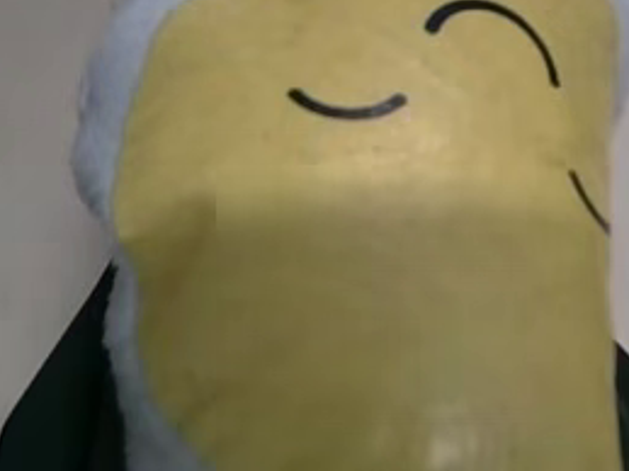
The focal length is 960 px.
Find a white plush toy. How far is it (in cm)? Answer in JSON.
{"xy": [353, 95], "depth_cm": 6.5}
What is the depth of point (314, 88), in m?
0.065
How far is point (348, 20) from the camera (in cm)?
6.8
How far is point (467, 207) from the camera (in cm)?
6.2
